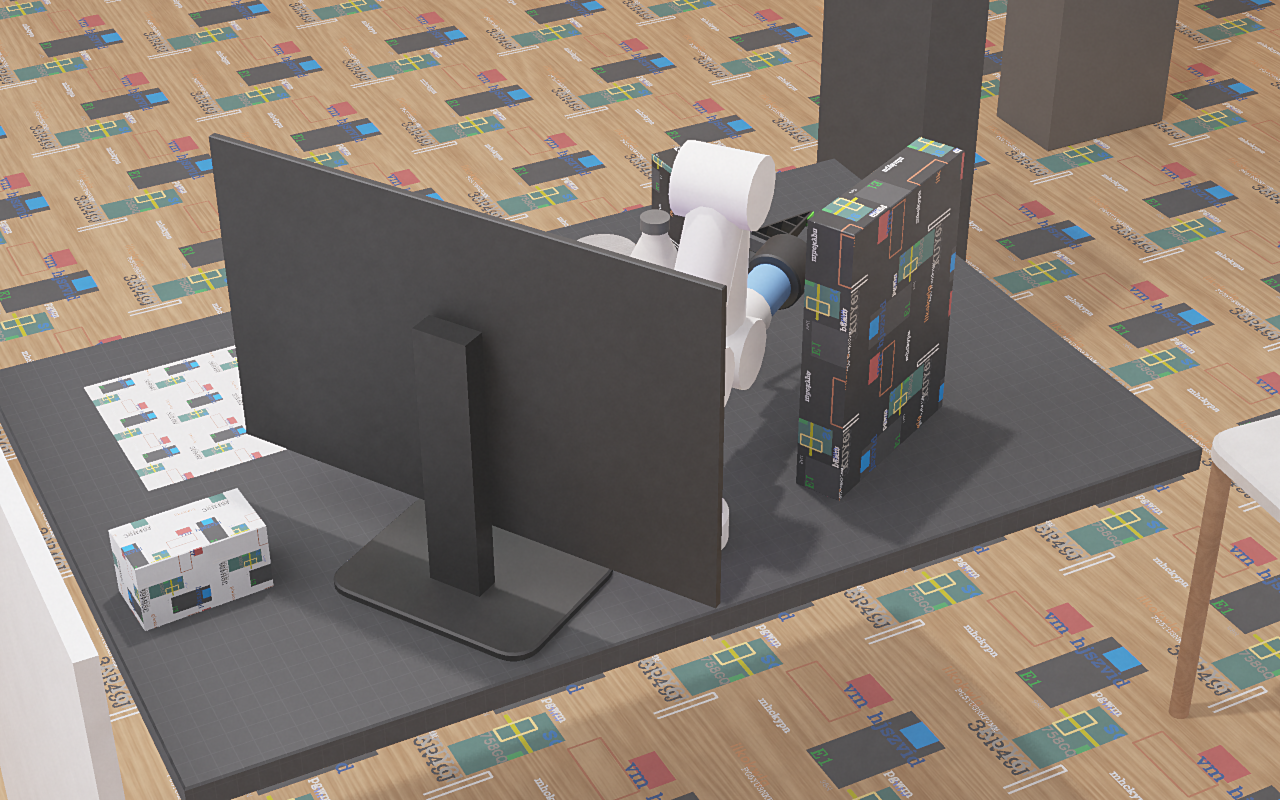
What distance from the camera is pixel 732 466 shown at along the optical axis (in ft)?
7.095

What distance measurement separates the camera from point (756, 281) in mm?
2115

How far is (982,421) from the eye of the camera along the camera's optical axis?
222.6cm

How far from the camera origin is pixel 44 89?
4702mm

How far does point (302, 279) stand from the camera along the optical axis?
193.4cm

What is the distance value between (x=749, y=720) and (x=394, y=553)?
111.0cm

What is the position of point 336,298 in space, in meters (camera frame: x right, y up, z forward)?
(-0.268, 0.090, 1.922)

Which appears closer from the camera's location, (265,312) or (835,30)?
(265,312)

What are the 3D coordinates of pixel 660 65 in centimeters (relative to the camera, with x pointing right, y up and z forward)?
(4.5, 73.5, 479.0)

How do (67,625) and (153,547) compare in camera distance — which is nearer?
(67,625)

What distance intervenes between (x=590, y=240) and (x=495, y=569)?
57.3 cm

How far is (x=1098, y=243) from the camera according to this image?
4131mm

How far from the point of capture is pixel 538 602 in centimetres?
197.1

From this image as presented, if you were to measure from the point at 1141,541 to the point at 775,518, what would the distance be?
1.430 metres

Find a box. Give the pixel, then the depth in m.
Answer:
(191, 558), 1.942 m

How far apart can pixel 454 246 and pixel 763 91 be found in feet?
9.663

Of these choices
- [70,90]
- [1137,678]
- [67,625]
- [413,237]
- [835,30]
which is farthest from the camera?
[70,90]

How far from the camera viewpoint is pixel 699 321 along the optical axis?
5.623ft
